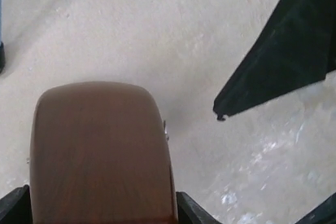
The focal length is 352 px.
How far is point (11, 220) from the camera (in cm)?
11.1
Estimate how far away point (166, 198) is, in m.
0.115
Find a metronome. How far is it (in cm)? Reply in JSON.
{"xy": [103, 193], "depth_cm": 11.4}
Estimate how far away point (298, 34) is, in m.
0.149
